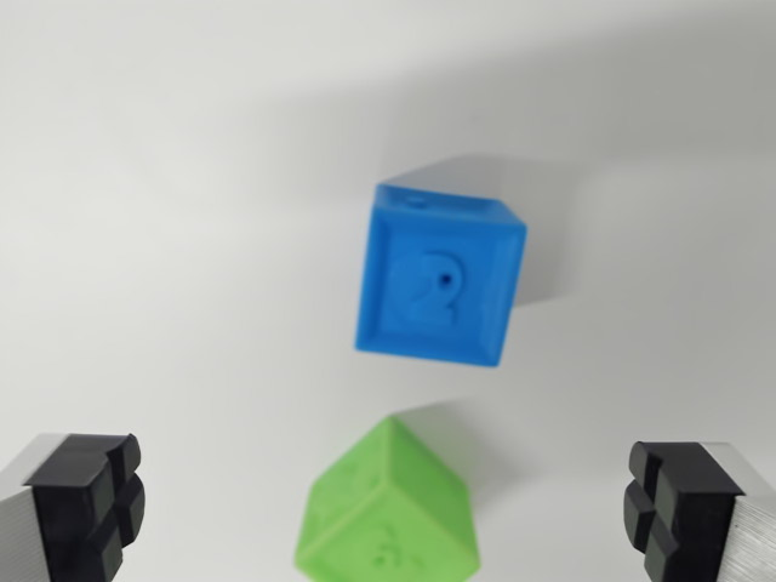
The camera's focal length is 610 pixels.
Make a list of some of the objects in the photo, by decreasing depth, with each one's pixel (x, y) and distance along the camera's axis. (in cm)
1. green cube: [389, 509], 24.5 cm
2. blue cube: [441, 272], 21.6 cm

